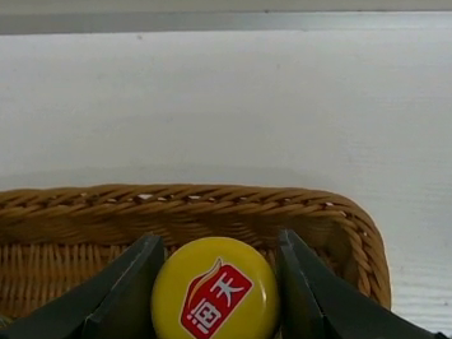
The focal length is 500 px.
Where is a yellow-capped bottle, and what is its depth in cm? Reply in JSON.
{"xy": [215, 296], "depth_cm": 11.2}
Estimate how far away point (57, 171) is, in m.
0.37
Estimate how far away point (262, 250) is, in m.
0.31
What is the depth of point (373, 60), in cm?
37.6
